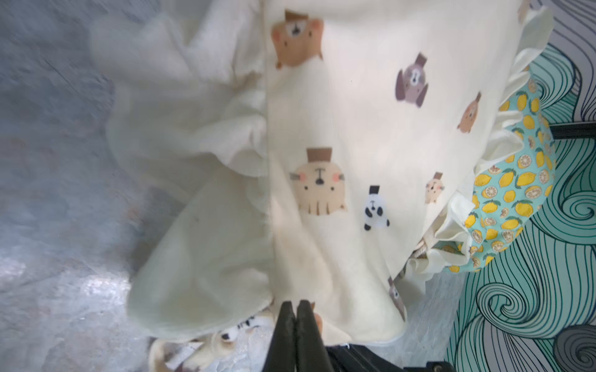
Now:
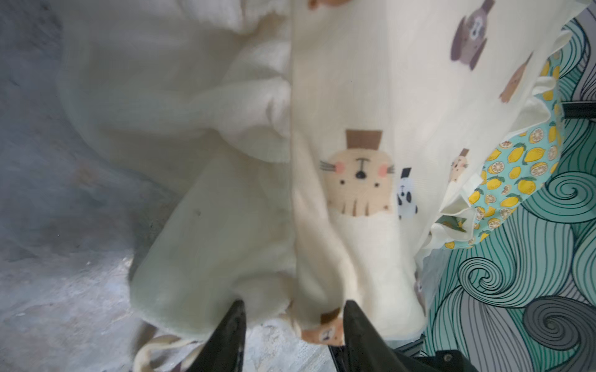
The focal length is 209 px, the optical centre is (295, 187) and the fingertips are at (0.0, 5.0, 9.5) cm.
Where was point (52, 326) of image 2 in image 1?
[101, 330]
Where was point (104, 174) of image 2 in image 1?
[145, 212]
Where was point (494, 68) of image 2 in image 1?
[442, 105]
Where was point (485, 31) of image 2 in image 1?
[425, 78]
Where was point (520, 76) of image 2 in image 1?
[475, 111]
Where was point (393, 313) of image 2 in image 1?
[368, 310]
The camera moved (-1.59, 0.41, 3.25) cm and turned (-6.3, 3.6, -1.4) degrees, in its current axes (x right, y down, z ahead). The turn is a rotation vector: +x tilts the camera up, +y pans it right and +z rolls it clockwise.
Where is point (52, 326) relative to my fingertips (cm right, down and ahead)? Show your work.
Same point in image 1: (101, 330)
Lens distortion: small
Corrected for the turn = (101, 330) rotated by (6.3, -3.6, 1.4) degrees = (86, 301)
Parallax in x = 86 − 52 = 34 px
Pixels from centre = 86 − 295 = -209 px
Depth = (focal length × move right − pixels from centre × move ahead) / parallax = (209 × (-1.59) − (-209) × 3.25) / 34 = (-332.31 − (-679.25)) / 34 = 346.94 / 34 = 10.2 cm
Right of the camera ≈ -11.9 cm
Down from the camera ≈ 6.4 cm
From the fingertips = (right, down, depth) − fingertips = (-11.9, 6.4, 10.2) − (0.0, 5.0, 9.5) = (-11.9, 1.4, 0.7) cm
Between the fingers? no
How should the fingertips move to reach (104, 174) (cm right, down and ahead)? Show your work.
Same point in image 1: (145, 212)
Lens distortion: small
Corrected for the turn = (145, 212) rotated by (6.3, -3.6, 1.4) degrees = (125, 186)
Parallax in x = 125 − 104 = 21 px
Pixels from centre = 125 − 295 = -170 px
Depth = (focal length × move right − pixels from centre × move ahead) / parallax = (209 × (-1.59) − (-170) × 3.25) / 21 = (-332.31 − (-552.5)) / 21 = 220.19 / 21 = 10.5 cm
Right of the camera = (x − centre x) × depth / focal length = (104 − 295) × 10.5 / 209 = -9.6 cm
Down from the camera = (y − centre y) × depth / focal length = (174 − 187) × 10.5 / 209 = -0.7 cm
From the fingertips = (right, down, depth) − fingertips = (-9.6, -0.7, 10.5) − (0.0, 5.0, 9.5) = (-9.6, -5.7, 1.0) cm
Between the fingers? no
